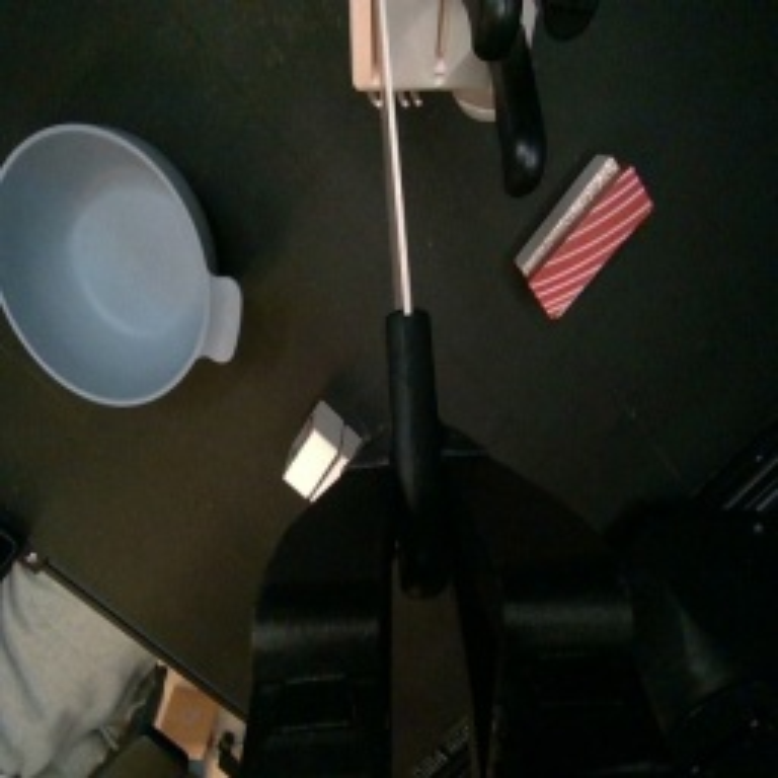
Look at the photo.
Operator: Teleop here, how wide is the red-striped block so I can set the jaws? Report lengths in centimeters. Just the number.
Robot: 2.4
